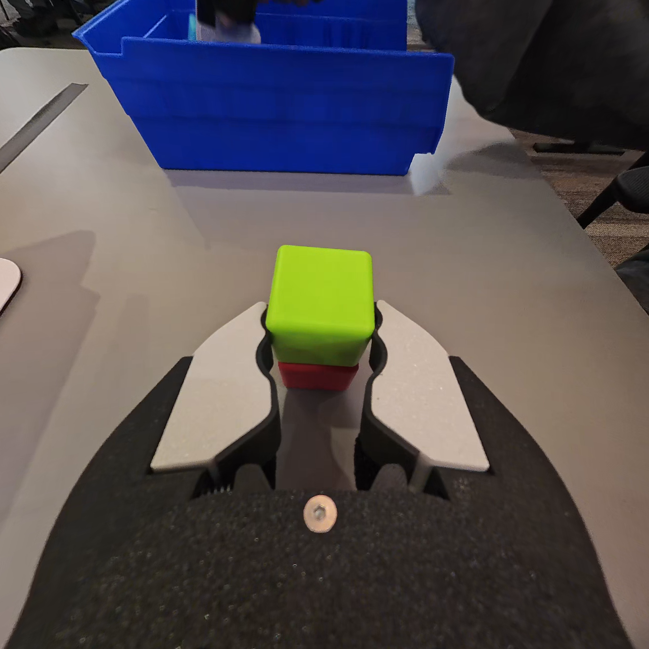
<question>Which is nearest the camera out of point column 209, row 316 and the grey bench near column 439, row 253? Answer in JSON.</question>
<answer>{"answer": "point column 209, row 316"}</answer>
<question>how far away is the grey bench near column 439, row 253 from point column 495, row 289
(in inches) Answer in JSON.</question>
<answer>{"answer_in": 2}</answer>
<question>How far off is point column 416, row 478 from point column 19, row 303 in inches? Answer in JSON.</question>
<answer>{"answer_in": 11}</answer>
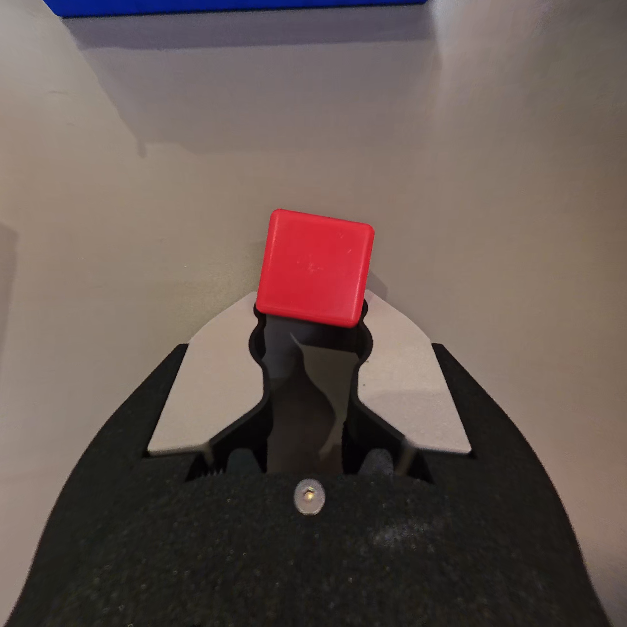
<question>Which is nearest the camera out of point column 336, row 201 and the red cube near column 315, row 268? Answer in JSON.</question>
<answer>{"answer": "red cube near column 315, row 268"}</answer>
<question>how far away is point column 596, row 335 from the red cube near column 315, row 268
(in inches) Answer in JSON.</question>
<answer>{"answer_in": 6}</answer>
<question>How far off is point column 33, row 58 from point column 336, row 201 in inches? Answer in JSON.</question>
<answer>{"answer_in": 9}</answer>
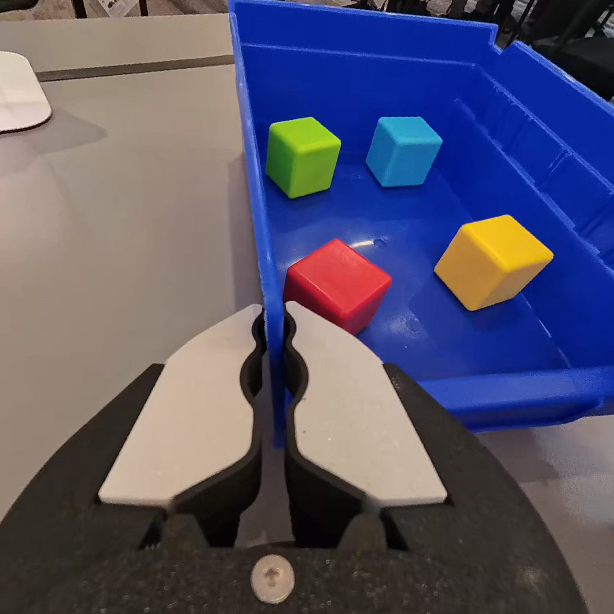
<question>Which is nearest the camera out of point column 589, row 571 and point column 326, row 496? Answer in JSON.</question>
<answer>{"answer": "point column 326, row 496"}</answer>
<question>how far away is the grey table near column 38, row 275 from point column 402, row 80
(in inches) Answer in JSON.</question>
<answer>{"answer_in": 12}</answer>
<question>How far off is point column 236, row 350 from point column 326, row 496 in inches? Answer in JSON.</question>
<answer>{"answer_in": 2}</answer>
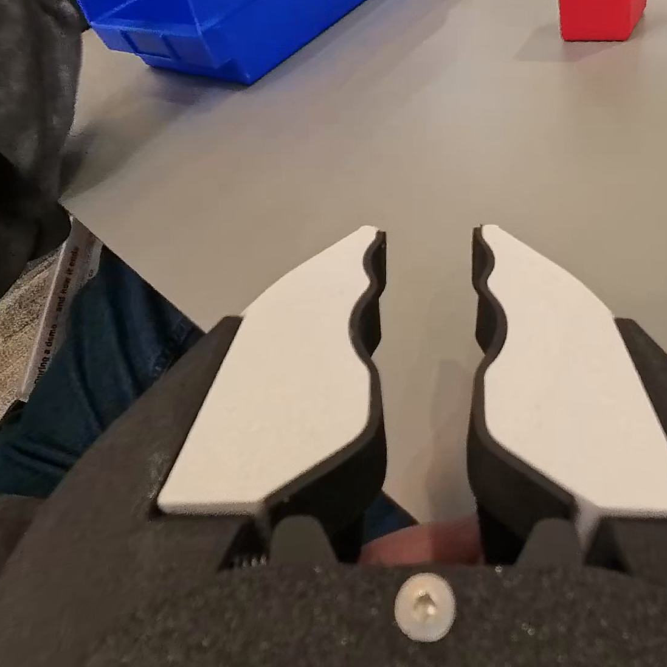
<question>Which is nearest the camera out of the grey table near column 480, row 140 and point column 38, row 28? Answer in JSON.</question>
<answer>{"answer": "grey table near column 480, row 140"}</answer>
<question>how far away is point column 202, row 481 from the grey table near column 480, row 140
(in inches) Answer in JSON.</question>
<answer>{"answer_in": 9}</answer>
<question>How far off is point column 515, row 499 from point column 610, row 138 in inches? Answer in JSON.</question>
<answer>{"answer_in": 8}</answer>
